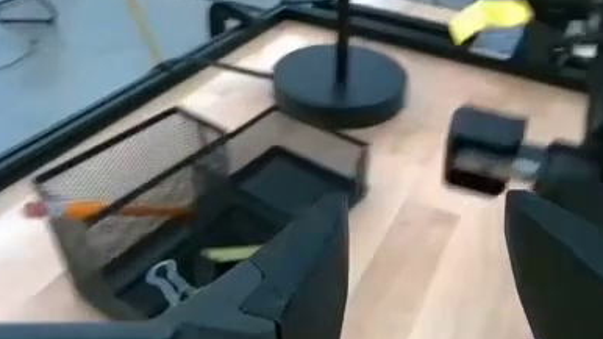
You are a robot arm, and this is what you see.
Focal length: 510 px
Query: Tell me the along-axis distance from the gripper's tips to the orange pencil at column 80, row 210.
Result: 132 millimetres.
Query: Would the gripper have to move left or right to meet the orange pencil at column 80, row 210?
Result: Left.
